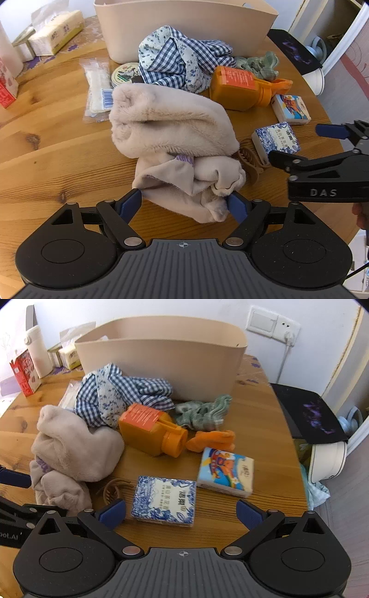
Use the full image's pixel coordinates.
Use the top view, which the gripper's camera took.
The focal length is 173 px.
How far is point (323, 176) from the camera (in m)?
0.096
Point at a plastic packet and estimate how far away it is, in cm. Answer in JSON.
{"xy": [98, 90], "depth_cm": 20.4}
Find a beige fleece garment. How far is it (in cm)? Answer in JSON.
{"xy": [175, 136], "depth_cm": 12.8}
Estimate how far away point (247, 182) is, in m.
0.196
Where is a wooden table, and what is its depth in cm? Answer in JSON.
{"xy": [53, 161], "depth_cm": 18.0}
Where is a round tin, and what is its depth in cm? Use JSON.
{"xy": [125, 73], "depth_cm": 21.7}
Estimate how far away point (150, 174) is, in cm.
12.4
